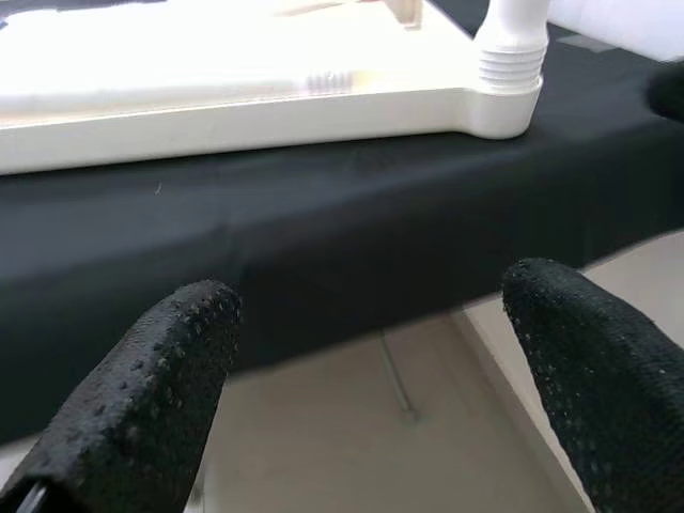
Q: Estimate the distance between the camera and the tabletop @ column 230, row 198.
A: 10.3 inches
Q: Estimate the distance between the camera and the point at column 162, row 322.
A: 2.9 inches
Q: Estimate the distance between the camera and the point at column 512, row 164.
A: 10.8 inches
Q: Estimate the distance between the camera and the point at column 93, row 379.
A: 2.5 inches
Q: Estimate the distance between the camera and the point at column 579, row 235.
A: 12.0 inches
